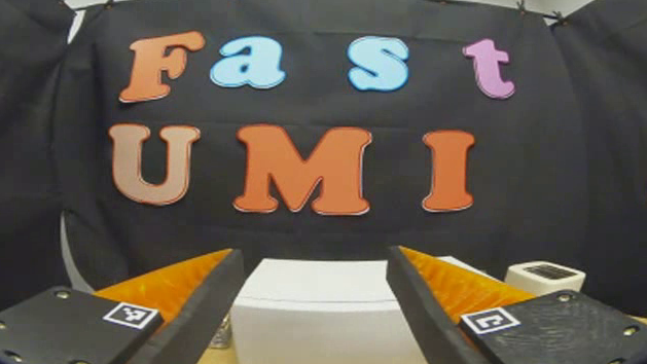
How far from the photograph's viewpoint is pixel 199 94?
955 millimetres

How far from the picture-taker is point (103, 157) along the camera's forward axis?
3.194 feet

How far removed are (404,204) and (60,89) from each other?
51.94 inches

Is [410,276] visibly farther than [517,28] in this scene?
No

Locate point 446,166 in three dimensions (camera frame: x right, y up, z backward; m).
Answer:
(0.345, 0.041, -0.875)

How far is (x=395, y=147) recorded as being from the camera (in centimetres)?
92.3

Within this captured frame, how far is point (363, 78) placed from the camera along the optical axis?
3.127 ft

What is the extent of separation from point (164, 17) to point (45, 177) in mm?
805

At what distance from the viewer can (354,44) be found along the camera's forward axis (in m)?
0.954

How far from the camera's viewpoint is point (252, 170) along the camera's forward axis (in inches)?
37.41

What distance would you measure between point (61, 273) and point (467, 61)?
166.1 centimetres

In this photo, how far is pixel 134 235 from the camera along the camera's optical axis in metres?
0.959

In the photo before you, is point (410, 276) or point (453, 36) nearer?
point (410, 276)

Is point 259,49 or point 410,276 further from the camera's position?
point 259,49

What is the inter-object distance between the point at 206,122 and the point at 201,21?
423 mm

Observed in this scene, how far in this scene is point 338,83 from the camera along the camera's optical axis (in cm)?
96.0

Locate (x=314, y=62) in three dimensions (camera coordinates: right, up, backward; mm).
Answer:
(-28, 426, -967)
